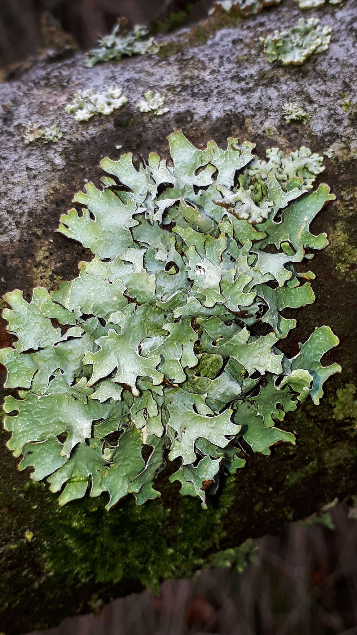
What's the span of the small lichen clump seen at 122,46 along its longest direction in millimeters? Leave out the unit.
Answer: 16
Camera distance of the small lichen clump seen at 122,46 in millimeters? Leave out the unit.
Answer: 114
